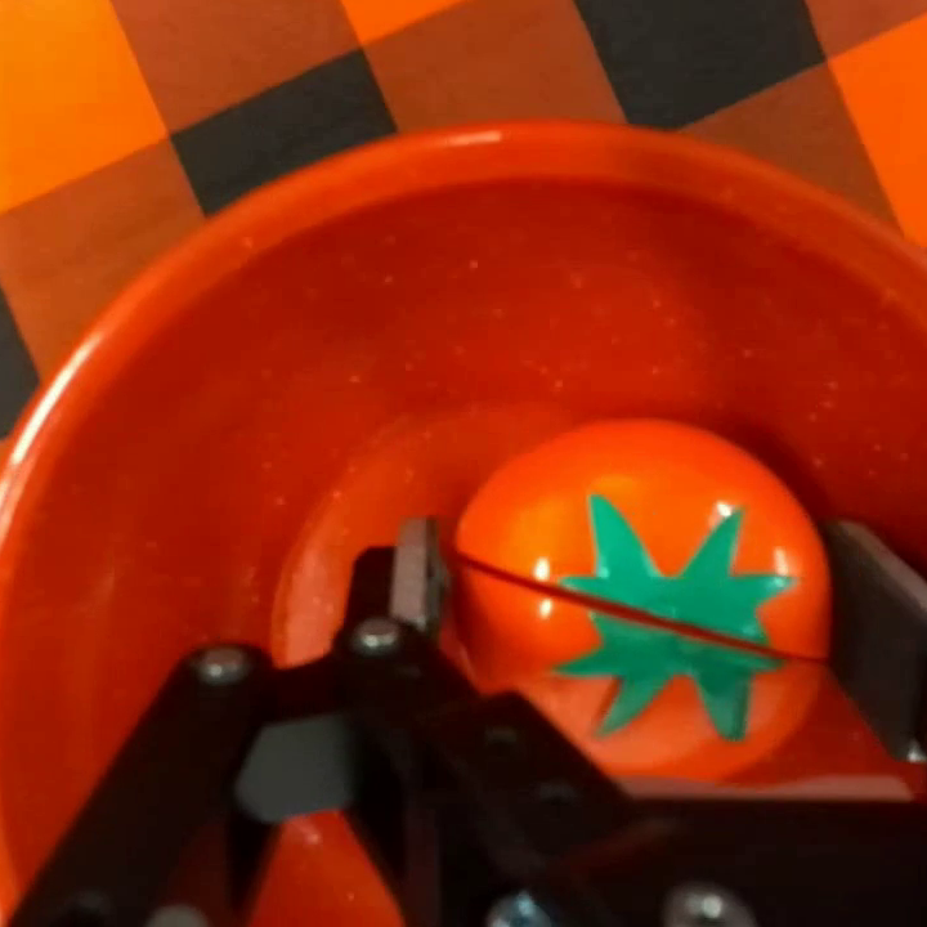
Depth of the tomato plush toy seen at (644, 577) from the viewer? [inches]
5.3in
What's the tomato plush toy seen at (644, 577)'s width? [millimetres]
54mm
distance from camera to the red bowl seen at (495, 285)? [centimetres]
14.9cm
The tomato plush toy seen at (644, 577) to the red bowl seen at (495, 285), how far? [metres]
0.051m
